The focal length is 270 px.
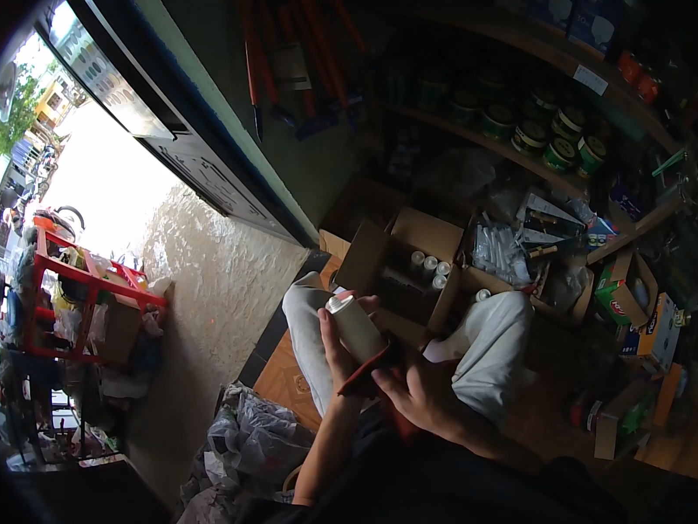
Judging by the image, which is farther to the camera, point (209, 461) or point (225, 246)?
point (225, 246)

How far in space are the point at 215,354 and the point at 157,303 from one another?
481mm

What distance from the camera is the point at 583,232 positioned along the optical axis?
72.1 cm

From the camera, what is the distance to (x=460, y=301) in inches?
37.96

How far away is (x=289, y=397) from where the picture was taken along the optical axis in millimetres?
1040

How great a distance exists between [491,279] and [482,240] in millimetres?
144

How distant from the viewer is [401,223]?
0.930 meters

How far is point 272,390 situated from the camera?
1067 millimetres

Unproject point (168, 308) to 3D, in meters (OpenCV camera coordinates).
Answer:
(-1.068, 0.264, 1.305)

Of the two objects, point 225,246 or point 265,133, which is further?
point 225,246

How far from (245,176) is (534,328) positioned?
120.7 cm

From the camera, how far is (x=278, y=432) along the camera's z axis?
85.0 centimetres

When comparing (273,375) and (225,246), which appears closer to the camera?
(273,375)

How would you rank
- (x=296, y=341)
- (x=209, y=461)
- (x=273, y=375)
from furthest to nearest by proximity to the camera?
(x=273, y=375), (x=209, y=461), (x=296, y=341)

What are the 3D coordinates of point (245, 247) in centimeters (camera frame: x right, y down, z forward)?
(-55.4, -7.9, 135.2)

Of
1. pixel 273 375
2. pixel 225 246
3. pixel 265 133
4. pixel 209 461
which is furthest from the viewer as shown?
pixel 225 246

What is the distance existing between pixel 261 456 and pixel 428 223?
106.4 centimetres

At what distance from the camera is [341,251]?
1017 millimetres

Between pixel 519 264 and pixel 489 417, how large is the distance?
1.916ft

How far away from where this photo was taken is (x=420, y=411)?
11.21 inches

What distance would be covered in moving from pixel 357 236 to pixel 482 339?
0.501 m

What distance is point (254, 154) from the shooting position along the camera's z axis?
1.930 ft

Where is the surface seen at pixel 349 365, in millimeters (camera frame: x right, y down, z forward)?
(-1, 127, 312)
